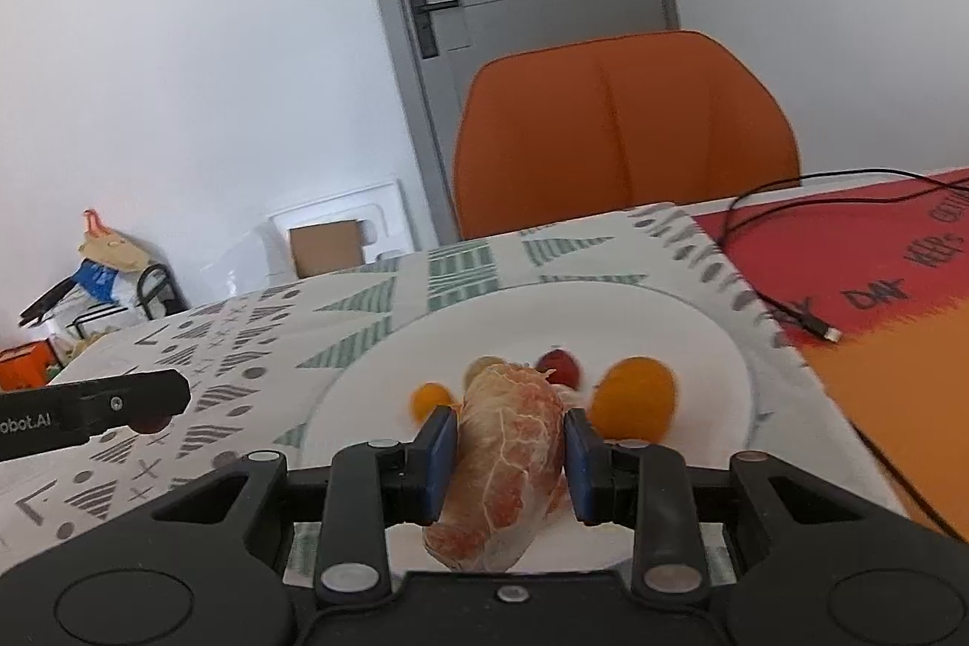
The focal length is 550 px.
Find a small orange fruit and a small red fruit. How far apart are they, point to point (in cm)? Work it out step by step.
Small orange fruit: at (635, 401), depth ≈ 21.7 cm
Small red fruit: at (561, 368), depth ≈ 27.4 cm
Gap across the image ≈ 2.6 cm
Depth gap = 27.4 - 21.7 = 5.7 cm
Distance = √(gap across the image² + depth gap²) = √(2.6² + 5.7²) = 6.3 cm
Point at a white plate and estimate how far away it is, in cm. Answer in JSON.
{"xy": [606, 324], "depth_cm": 29.4}
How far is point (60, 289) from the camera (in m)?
1.548
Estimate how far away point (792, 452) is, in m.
0.204
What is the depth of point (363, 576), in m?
0.056
